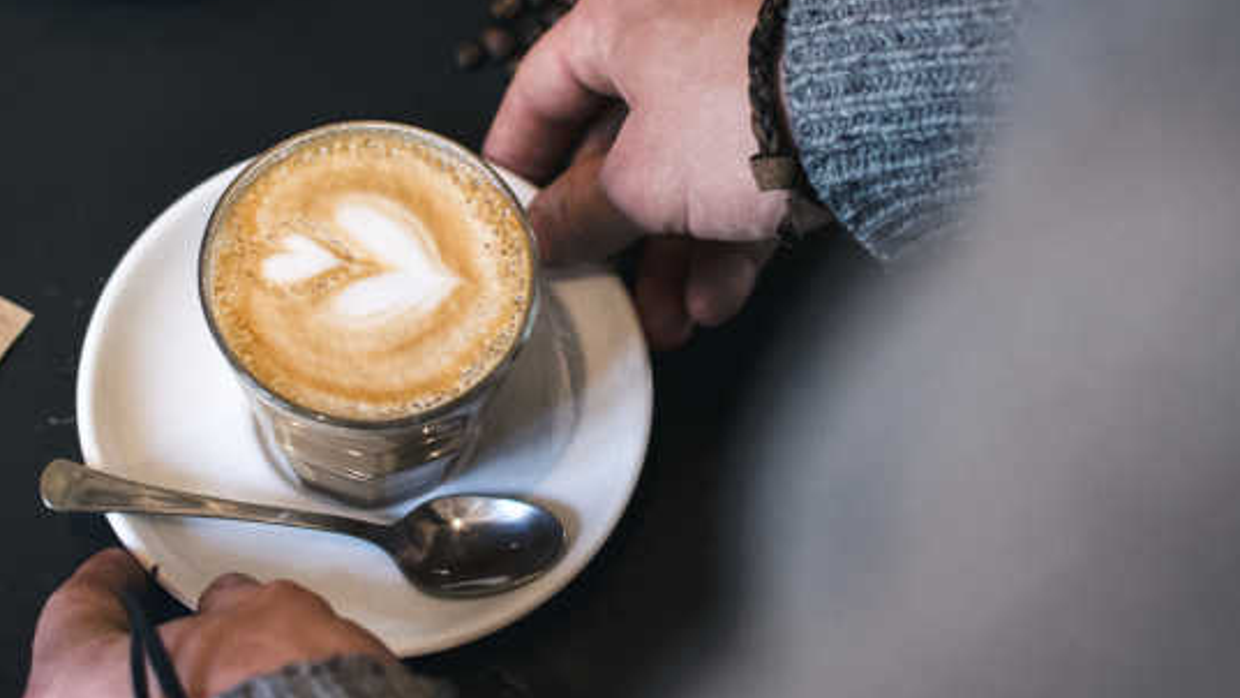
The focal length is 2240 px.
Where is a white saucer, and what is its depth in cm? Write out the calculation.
Pixel: (222, 454)
Opposite edges: (79, 407), (638, 472)
Apparent span = √((638 − 79)² + (472 − 407)²) = 563 px
Real span ≈ 14.3 cm
Distance from the camera = focal length × real span ÷ apparent span = 2240 × 14.3 ÷ 563 = 56.9 cm
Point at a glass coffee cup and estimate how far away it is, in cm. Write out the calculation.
Pixel: (370, 301)
Opposite edges: (361, 121), (375, 505)
Apparent span = √((375 − 361)² + (505 − 121)²) = 384 px
Real span ≈ 9.3 cm
Distance from the camera = focal length × real span ÷ apparent span = 2240 × 9.3 ÷ 384 = 54.2 cm
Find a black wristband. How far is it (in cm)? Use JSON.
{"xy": [774, 119], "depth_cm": 54.2}
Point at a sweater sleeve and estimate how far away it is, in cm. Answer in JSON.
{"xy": [904, 65], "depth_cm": 51.3}
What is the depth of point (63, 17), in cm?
64.9
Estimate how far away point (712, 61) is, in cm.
55.7
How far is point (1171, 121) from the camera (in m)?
0.347
